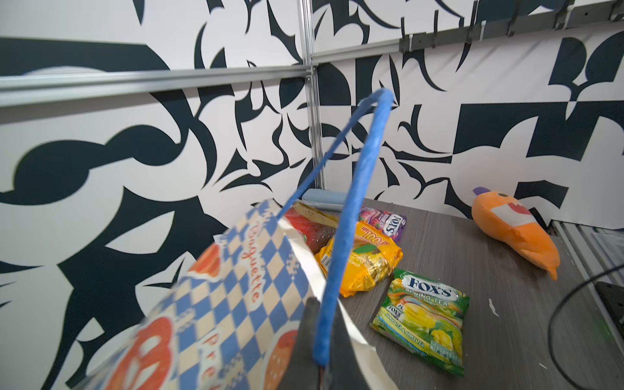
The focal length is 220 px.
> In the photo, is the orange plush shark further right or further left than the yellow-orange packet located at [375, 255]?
right
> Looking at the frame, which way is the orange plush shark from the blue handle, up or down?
down
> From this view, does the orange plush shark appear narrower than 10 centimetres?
Yes
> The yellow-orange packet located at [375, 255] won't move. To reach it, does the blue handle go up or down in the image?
down
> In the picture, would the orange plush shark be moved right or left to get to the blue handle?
left
